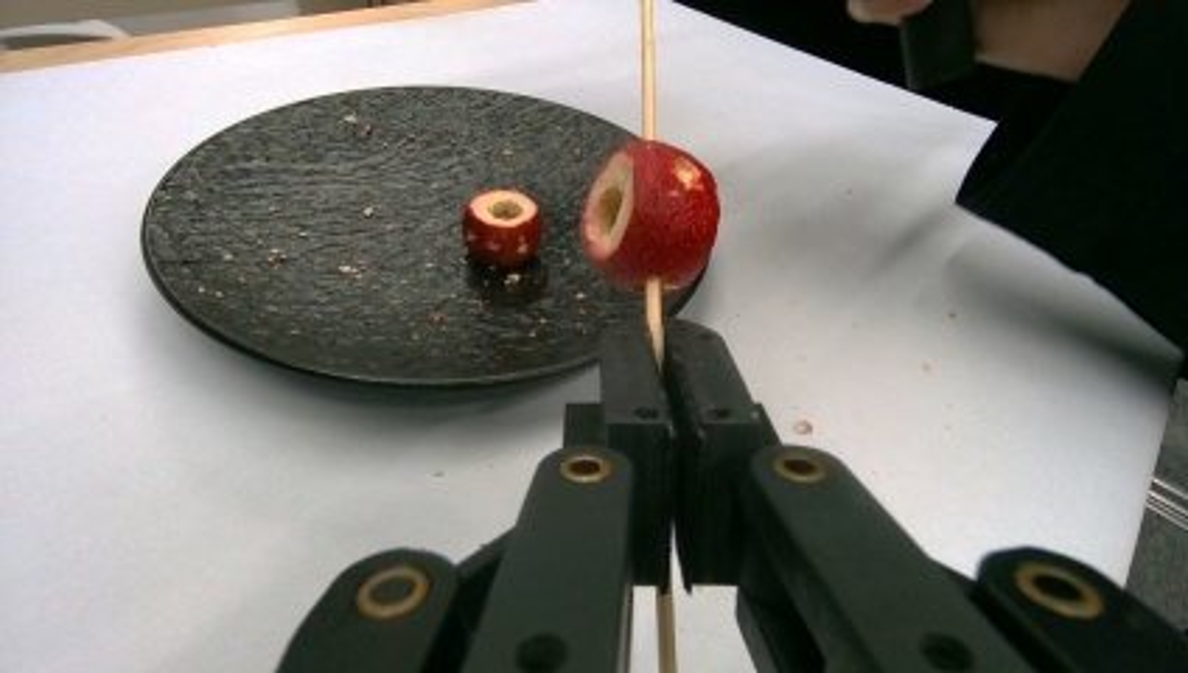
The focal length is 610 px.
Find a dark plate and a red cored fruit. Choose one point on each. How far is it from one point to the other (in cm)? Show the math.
Dark plate: at (306, 259), depth: about 21.8 cm
Red cored fruit: at (648, 217), depth: about 11.5 cm
Offset in the image plane: about 11.4 cm
Depth offset = 21.8 - 11.5 = 10.3 cm
Total distance = sqrt(offset in the image plane^2 + depth offset^2) = sqrt(11.4^2 + 10.3^2) = 15.4 cm
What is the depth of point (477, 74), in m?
0.394
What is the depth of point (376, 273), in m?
0.220
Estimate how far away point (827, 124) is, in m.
0.405
